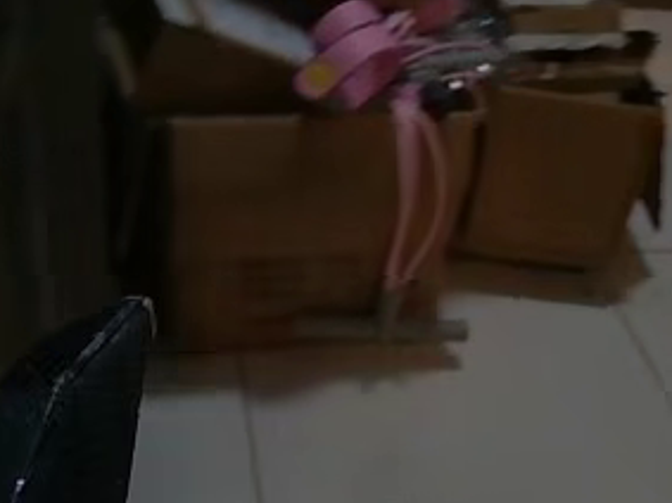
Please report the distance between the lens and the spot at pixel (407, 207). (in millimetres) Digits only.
1069

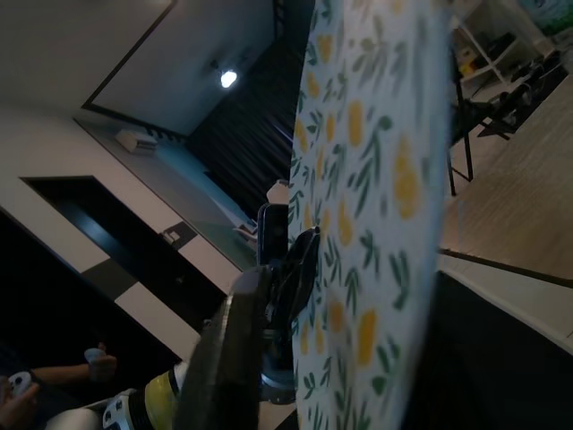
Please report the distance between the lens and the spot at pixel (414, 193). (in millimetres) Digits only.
91

